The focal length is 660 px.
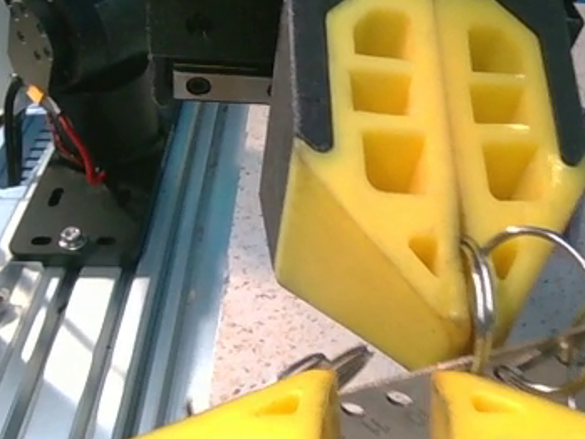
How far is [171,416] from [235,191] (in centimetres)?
15.5

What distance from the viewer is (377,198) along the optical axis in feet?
0.323

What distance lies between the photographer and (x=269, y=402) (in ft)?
0.276

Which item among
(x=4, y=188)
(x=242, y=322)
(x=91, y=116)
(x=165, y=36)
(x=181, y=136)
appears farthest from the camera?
(x=181, y=136)

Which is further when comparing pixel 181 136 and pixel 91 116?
pixel 181 136

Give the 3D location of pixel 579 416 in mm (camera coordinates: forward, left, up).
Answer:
(73, -33, -23)

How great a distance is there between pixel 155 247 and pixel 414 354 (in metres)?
0.308

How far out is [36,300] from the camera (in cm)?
36.7

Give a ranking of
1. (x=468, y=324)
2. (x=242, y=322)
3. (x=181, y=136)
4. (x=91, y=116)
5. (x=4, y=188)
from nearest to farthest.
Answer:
1. (x=468, y=324)
2. (x=242, y=322)
3. (x=91, y=116)
4. (x=4, y=188)
5. (x=181, y=136)

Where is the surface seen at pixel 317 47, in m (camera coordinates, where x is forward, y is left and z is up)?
(0.106, -0.004, 0.028)

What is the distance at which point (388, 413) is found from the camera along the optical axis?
0.383 ft

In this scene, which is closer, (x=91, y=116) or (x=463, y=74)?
(x=463, y=74)

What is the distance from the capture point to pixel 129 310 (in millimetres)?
363

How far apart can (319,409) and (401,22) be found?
6.8 centimetres

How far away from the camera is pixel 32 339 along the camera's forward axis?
350mm

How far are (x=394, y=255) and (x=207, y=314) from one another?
0.277 m

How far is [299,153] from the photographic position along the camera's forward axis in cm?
9.9

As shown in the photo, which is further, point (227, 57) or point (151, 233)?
point (151, 233)

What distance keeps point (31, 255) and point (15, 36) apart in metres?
0.118

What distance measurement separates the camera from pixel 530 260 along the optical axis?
10.0 cm

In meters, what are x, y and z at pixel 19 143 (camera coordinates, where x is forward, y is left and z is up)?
(0.456, 0.179, 0.051)

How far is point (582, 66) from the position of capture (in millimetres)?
527

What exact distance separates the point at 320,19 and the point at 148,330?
276 mm
